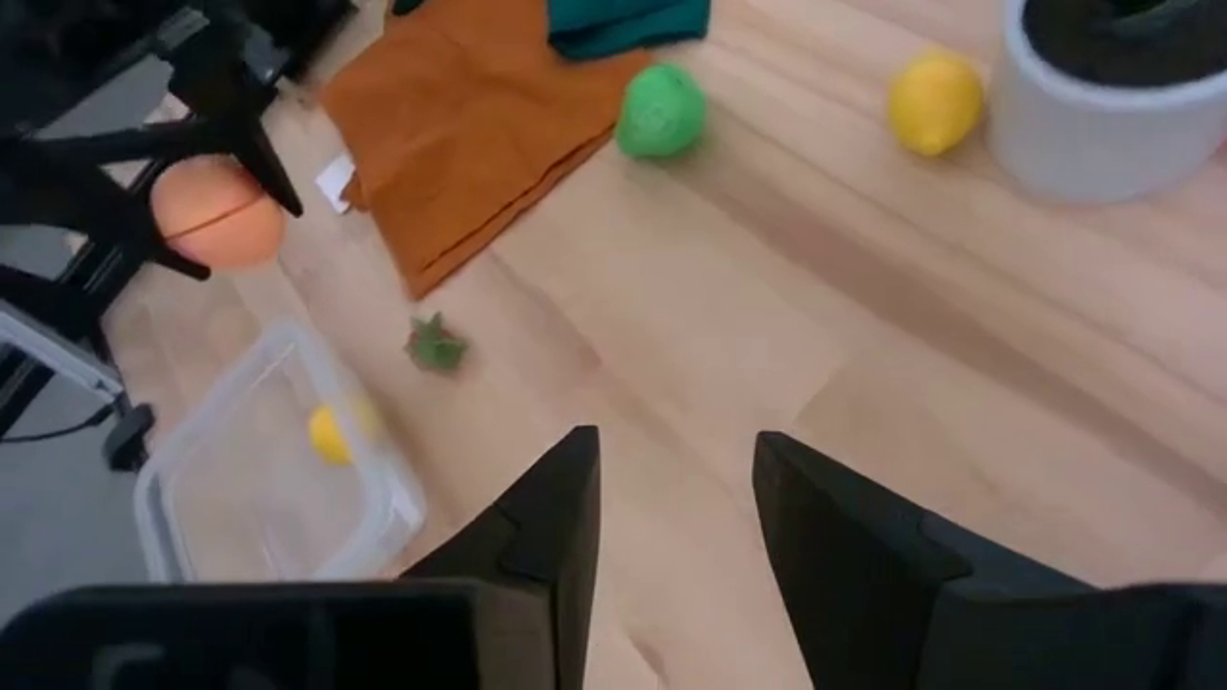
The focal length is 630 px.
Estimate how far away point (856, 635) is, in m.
0.073
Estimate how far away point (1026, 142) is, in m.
0.275
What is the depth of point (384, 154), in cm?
48.1
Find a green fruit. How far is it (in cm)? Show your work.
Position in the image: (662, 117)
Opposite edges: (660, 66), (660, 156)
Size in the image = 156 - 66 = 90 px
Physical size ≈ 5.0 cm
Distance = focal length * physical size / size in the image = 630 * 5.0 / 90 = 35.0 cm
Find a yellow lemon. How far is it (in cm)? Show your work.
Position in the image: (934, 89)
Opposite edges: (914, 60), (955, 143)
Size in the image = sqrt((955 - 914)^2 + (143 - 60)^2) = 93 px
Physical size ≈ 4.5 cm
Distance = focal length * physical size / size in the image = 630 * 4.5 / 93 = 30.5 cm
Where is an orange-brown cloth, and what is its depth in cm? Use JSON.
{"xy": [470, 117], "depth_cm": 46.8}
